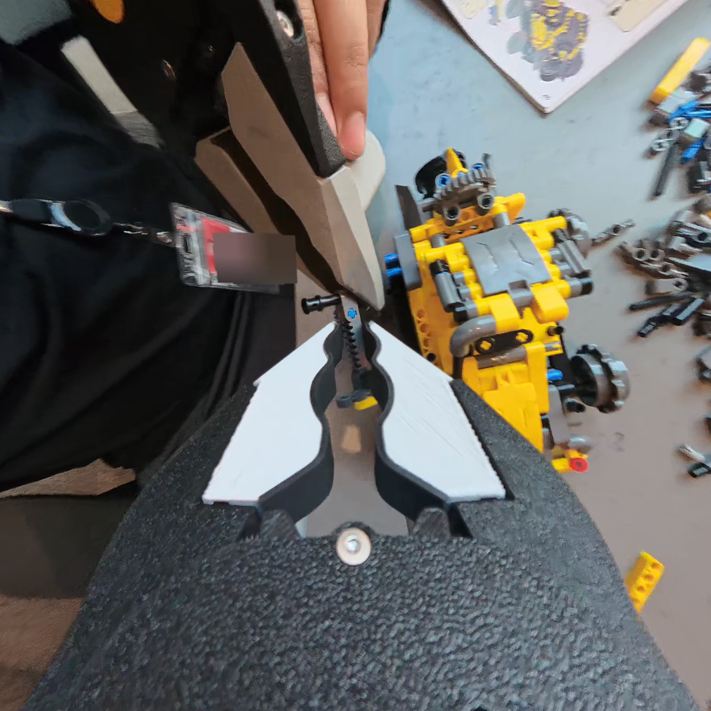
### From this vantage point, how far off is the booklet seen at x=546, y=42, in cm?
19.8 centimetres.

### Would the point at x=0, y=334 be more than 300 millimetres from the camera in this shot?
No.

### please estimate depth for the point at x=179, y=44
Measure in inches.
3.6 inches.

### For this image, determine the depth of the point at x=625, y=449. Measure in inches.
7.3 inches.

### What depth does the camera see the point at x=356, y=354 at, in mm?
151 millimetres.

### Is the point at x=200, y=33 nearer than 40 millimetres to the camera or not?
No.

